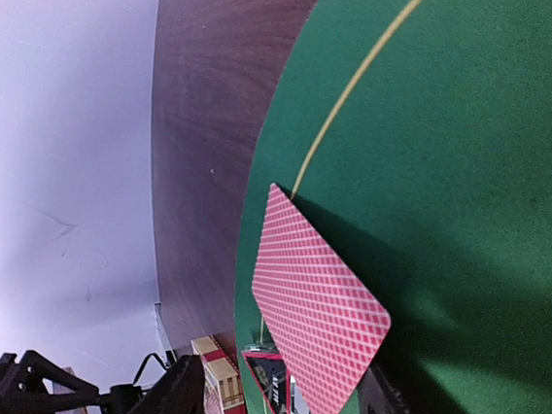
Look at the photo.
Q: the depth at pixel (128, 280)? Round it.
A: Pixel (128, 280) sits about 0.60 m away.
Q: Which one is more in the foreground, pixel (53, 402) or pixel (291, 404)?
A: That's pixel (291, 404).
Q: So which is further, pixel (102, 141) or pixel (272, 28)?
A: Pixel (102, 141) is more distant.
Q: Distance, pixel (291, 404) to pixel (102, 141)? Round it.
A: roughly 0.47 m
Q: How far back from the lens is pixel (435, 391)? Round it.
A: Depth: 0.08 m.
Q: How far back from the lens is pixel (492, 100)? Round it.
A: The depth is 0.06 m.
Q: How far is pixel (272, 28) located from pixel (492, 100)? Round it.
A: Somewhere around 0.11 m.
